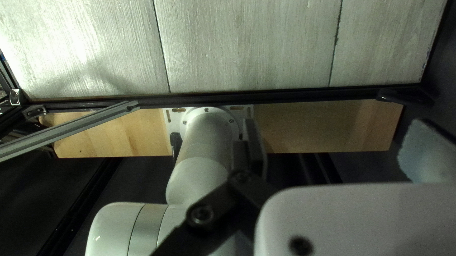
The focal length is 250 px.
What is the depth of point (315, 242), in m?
0.067
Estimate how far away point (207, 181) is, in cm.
34.5
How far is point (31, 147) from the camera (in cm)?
41.2
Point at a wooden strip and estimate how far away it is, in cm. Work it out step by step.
Pixel: (387, 27)
Opposite edges: (336, 43), (432, 43)
Size in pixels = 432 - 336 = 96 px
True size ≈ 15.6 cm
Depth = focal length · true size / size in pixels = 250 · 15.6 / 96 = 40.6 cm
